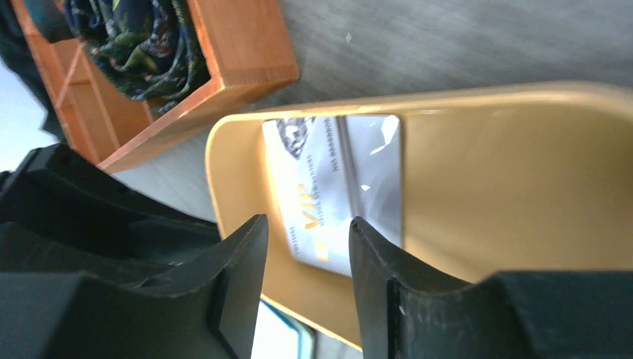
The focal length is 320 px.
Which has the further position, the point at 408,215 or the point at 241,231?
the point at 408,215

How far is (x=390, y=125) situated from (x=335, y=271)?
0.088 meters

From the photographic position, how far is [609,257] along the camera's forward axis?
0.104 m

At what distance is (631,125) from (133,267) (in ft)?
0.667

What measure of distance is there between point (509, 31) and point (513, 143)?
0.036 metres

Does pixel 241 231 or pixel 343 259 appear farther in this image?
pixel 343 259

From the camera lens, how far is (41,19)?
0.674ft

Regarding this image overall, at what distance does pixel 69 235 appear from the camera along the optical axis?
169 mm

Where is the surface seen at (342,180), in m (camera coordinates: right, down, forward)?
(0.014, -0.001, 0.154)

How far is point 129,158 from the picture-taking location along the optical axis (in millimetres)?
284

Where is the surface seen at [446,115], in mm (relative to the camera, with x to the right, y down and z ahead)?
(51, -26, 123)

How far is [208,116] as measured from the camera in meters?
0.195

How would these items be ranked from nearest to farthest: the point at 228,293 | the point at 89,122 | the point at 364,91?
the point at 228,293
the point at 364,91
the point at 89,122

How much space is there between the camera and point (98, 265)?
15.2cm

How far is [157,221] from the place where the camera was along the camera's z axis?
18.6cm

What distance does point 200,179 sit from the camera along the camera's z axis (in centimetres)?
28.3

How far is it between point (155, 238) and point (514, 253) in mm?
189

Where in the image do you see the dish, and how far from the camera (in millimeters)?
(522, 188), 114 millimeters
